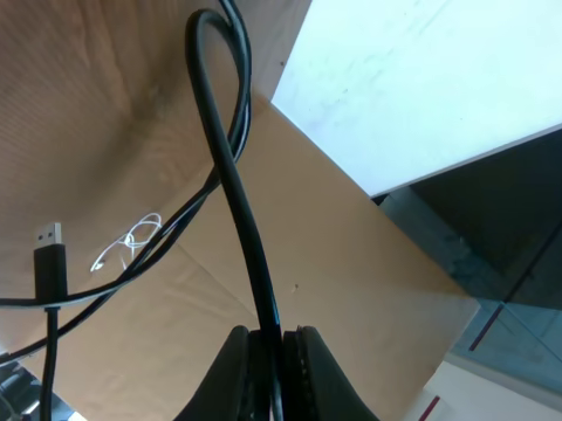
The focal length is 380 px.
In terms of distance from the camera, does point (x=480, y=195) exceed point (x=74, y=366)? -> yes
Determine whether point (x=362, y=373) is positioned farther from the camera than point (x=560, y=48). -> yes
Nearer to camera: point (x=482, y=241), or point (x=129, y=83)? -> point (x=129, y=83)
How far into the scene is point (x=370, y=346), counting from the camera (meters)? -> about 0.940 m
Point (x=560, y=48) and point (x=482, y=241): distance (meters)? -> about 2.285 m
how far away is point (x=74, y=366) from point (x=362, y=373)
In meters, please. -> about 0.661 m
